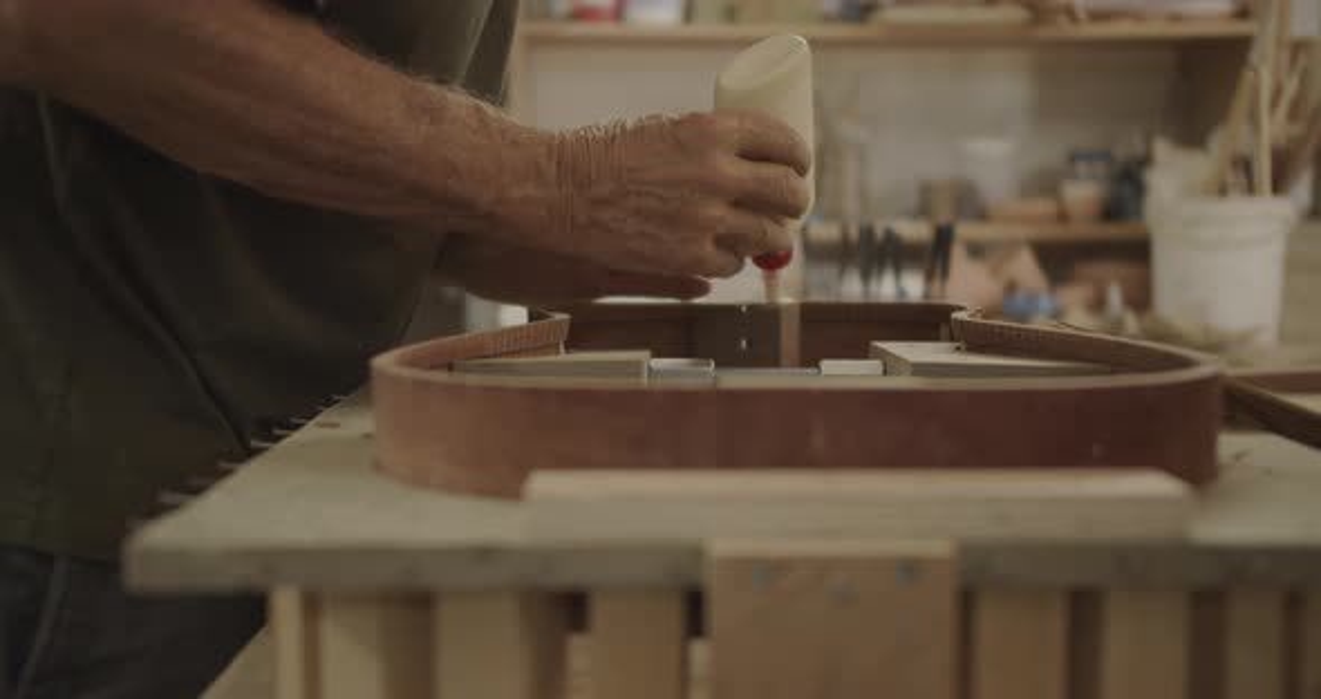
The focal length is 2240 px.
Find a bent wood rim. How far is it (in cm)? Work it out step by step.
Position in the image: (789, 420)
Opposite edges: (379, 413), (1219, 399)
Apparent span = √((1219 - 379)² + (413 - 399)²) = 840 px
True span ≈ 38.8 cm
Distance from the camera = focal length · true span / apparent span = 2240 · 38.8 / 840 = 103.5 cm
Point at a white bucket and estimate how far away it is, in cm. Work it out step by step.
Position in the image: (1223, 263)
Opposite edges: (1151, 225), (1281, 294)
Apparent span = √((1281 - 1151)² + (294 - 225)²) = 147 px
True span ≈ 18.5 cm
Distance from the camera = focal length · true span / apparent span = 2240 · 18.5 / 147 = 281.9 cm
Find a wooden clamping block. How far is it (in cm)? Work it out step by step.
Position in the image: (970, 364)
Opposite edges: (872, 357), (1109, 373)
Apparent span = √((1109 - 872)² + (373 - 357)²) = 238 px
True span ≈ 13.2 cm
Distance from the camera = focal length · true span / apparent span = 2240 · 13.2 / 238 = 124.2 cm
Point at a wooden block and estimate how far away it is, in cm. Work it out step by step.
Position in the image: (856, 505)
Opposite edges: (525, 509), (1192, 505)
Apparent span = √((1192 - 525)² + (509 - 505)²) = 667 px
True span ≈ 28.7 cm
Distance from the camera = focal length · true span / apparent span = 2240 · 28.7 / 667 = 96.4 cm
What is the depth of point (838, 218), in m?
3.221
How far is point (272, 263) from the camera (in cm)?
144.3
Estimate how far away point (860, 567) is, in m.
0.952
